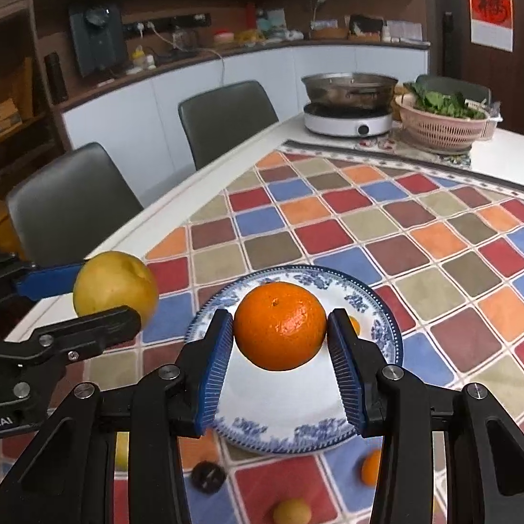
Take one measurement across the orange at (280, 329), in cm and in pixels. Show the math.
Physical size: about 3.8 cm
Endpoints: (280, 281), (280, 371)
Size in pixels = 371 - 281 = 90 px
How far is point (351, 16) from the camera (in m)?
1.56
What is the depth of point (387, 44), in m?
1.42
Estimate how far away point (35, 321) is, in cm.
32.4
